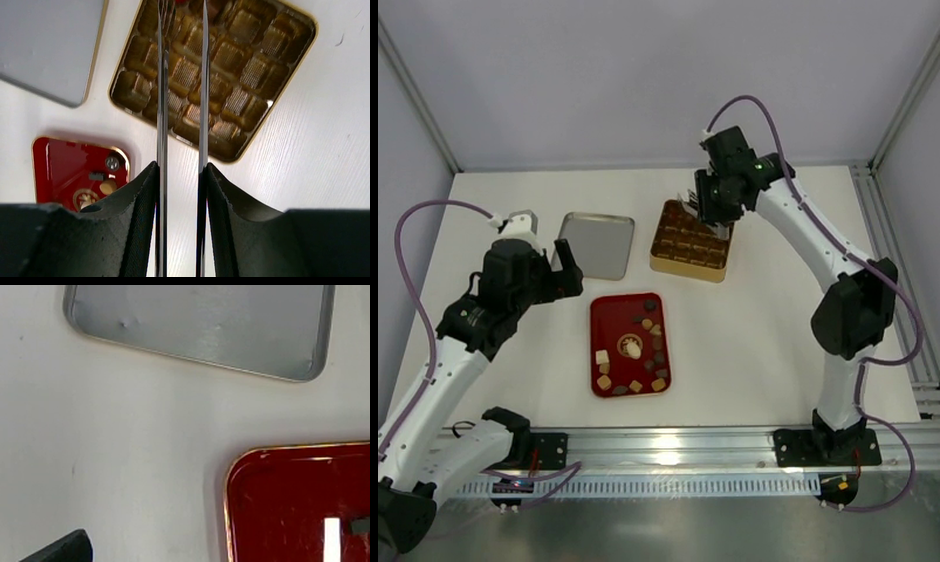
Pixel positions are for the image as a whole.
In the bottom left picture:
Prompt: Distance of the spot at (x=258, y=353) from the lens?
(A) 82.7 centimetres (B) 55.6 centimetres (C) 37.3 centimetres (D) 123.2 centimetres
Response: (C)

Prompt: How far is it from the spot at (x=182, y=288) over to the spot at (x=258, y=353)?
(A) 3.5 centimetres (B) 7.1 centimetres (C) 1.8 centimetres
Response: (B)

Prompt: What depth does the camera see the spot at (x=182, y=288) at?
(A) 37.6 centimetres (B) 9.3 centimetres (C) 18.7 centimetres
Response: (A)

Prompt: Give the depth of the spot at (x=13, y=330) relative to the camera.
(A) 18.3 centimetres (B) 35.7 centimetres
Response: (B)

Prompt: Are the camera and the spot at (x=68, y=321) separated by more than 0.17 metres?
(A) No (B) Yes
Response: (B)

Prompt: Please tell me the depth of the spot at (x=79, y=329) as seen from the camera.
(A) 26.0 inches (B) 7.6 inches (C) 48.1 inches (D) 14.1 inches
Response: (D)

